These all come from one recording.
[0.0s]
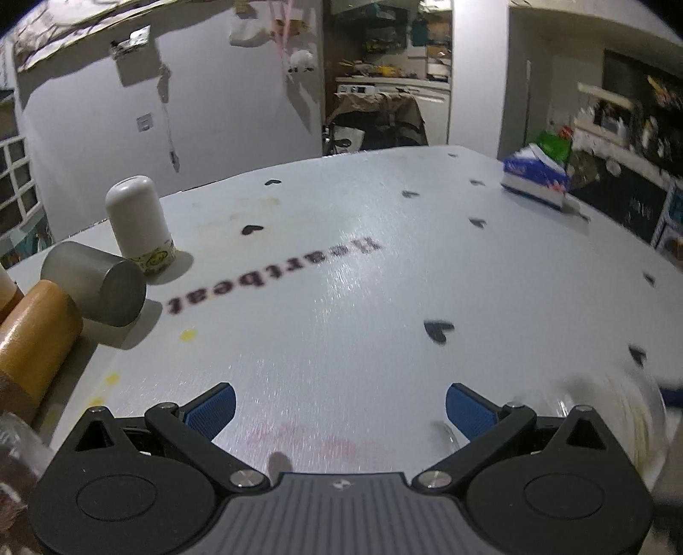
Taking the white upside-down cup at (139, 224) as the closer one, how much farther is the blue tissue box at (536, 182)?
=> approx. 15 centimetres
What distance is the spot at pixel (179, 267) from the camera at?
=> approx. 32 centimetres
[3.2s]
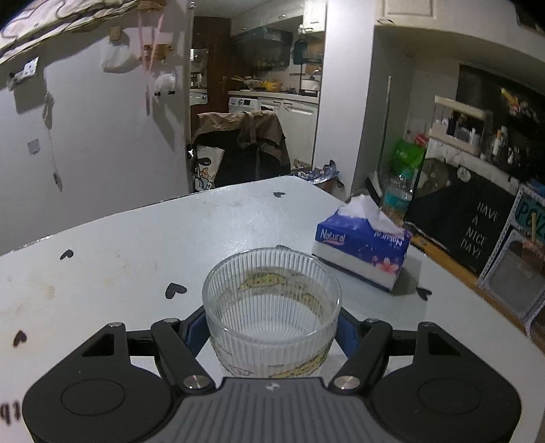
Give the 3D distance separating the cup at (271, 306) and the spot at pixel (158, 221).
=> approx. 34 centimetres
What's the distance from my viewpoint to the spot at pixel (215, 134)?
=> approx. 102 centimetres
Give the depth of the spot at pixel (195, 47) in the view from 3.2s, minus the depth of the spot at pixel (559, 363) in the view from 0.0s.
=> 210 centimetres
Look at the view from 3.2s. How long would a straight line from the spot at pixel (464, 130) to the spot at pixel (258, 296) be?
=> approx. 149 centimetres
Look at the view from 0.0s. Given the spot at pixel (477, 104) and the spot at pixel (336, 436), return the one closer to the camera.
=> the spot at pixel (336, 436)
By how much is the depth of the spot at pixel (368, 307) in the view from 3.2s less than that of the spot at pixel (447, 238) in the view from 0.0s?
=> 6 centimetres
